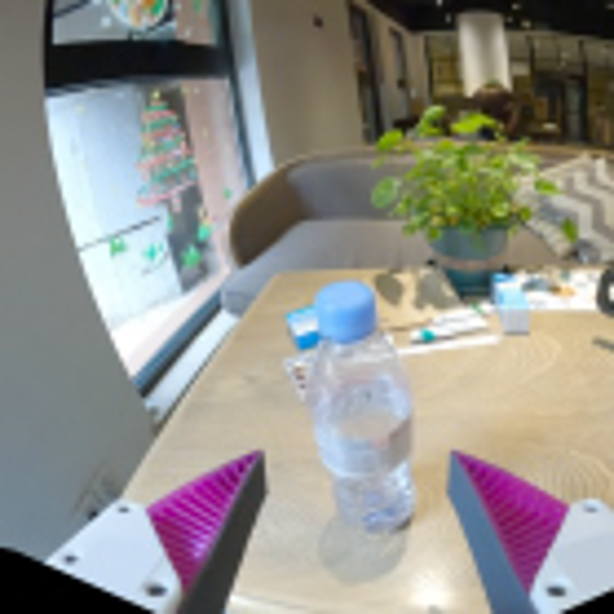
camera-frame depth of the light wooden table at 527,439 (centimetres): 33
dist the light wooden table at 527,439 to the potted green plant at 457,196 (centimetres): 36
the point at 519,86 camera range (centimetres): 464
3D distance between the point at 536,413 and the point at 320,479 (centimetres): 24
